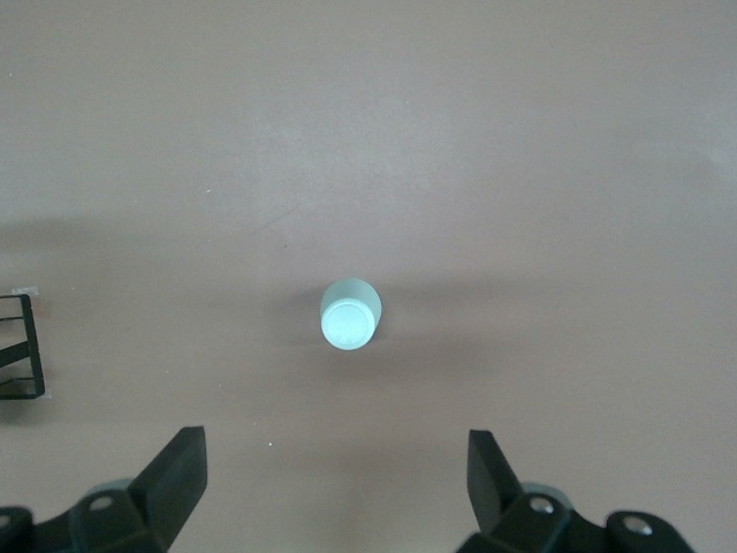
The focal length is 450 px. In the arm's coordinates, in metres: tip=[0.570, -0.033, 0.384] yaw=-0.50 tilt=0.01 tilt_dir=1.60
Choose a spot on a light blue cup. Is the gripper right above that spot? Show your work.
Light blue cup: at (351, 302)
Going straight down, the gripper lands at: (359, 303)
Gap right in the image ≈ -0.008 m
Gap up in the image ≈ 0.002 m
Image right, in the arm's axes = (cos(yaw), sin(yaw)) = (cos(-0.50), sin(-0.50)) = (0.878, -0.479)
Image up, in the arm's axes = (-sin(yaw), cos(yaw)) = (0.479, 0.878)
Move = gap right × image right + gap up × image up = -0.008 × (0.878, -0.479) + 0.002 × (0.479, 0.878) = (-0.006, 0.006) m
New position = tip + move = (0.570, -0.033) + (-0.006, 0.006) = (0.564, -0.027) m
Distance to move = √((-0.006)² + 0.006²) = 0.008 m
Lined up (within 0.02 m)? 0.008 < 0.02, so yes
